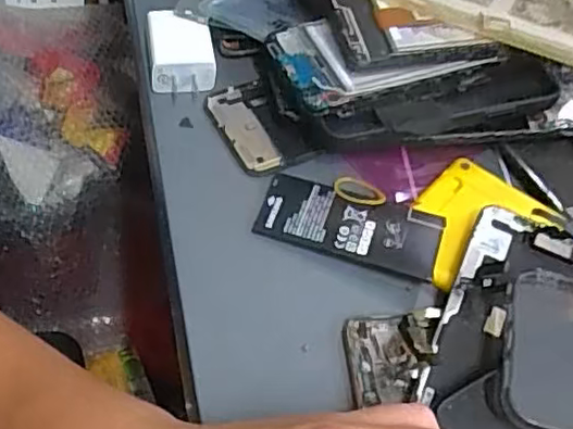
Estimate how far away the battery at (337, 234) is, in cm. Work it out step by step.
Endpoints: (261, 202), (437, 251)
Actual span ≈ 10.2 cm
Span in the image = √((437 - 261)² + (251 - 202)²) = 183 px
Focal length ≈ 690 px
Depth = focal length · actual span / span in the image = 690 · 10.2 / 183 = 38.5 cm
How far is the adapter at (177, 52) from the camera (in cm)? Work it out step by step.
Endpoints: (170, 10), (170, 94)
Actual span ≈ 5.4 cm
Span in the image = 94 - 10 = 84 px
Depth = focal length · actual span / span in the image = 690 · 5.4 / 84 = 44.4 cm
